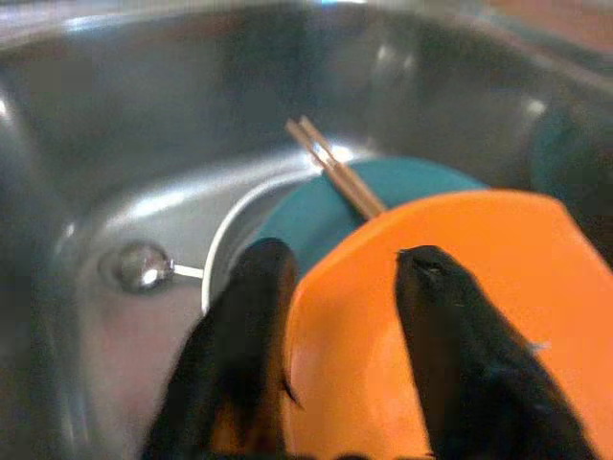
[INFO] estimated depth of point x=249, y=349: 0.063 m
[INFO] estimated depth of point x=458, y=310: 0.073 m
[INFO] estimated depth of point x=584, y=268: 0.198 m
[INFO] estimated depth of point x=316, y=75: 0.317 m
[INFO] estimated depth of point x=130, y=182: 0.291 m
